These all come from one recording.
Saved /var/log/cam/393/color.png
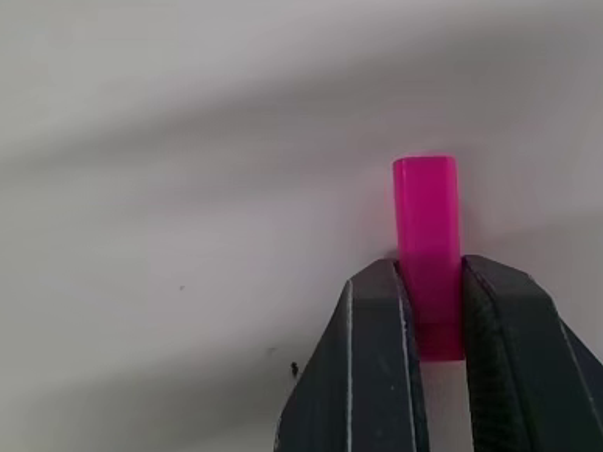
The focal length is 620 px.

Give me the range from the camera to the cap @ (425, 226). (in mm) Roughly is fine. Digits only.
91
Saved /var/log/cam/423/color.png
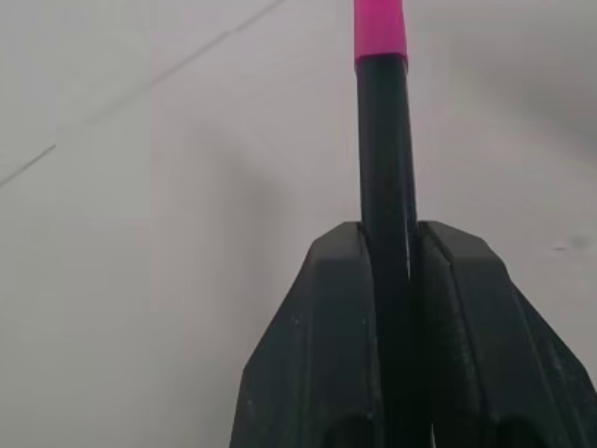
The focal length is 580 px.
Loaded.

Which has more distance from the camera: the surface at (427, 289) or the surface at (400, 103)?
surface at (400, 103)
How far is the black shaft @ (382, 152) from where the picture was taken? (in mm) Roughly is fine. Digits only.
97
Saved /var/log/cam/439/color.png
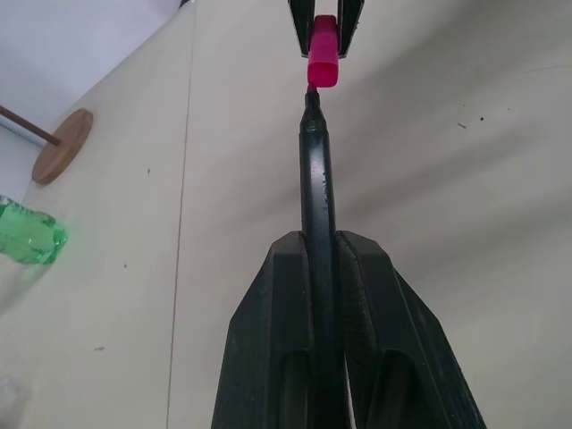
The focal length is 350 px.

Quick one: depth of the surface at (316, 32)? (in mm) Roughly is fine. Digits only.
126
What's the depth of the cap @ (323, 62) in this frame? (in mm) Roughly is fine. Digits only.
117
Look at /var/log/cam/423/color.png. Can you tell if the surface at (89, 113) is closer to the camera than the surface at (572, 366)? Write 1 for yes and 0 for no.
0
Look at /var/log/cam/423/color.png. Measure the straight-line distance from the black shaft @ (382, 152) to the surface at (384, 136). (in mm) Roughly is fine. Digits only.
3
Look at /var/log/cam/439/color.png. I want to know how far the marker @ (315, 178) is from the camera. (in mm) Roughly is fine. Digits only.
101
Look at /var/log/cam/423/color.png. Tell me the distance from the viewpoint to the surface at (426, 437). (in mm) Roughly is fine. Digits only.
74
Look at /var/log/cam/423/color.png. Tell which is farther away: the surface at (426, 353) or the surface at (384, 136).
surface at (384, 136)
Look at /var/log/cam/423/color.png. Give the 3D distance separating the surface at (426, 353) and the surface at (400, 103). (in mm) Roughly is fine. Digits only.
46
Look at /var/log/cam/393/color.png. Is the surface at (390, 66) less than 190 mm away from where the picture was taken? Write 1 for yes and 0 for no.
1
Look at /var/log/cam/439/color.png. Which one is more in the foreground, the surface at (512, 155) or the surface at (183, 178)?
surface at (512, 155)
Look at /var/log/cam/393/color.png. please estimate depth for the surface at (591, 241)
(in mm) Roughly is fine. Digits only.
110
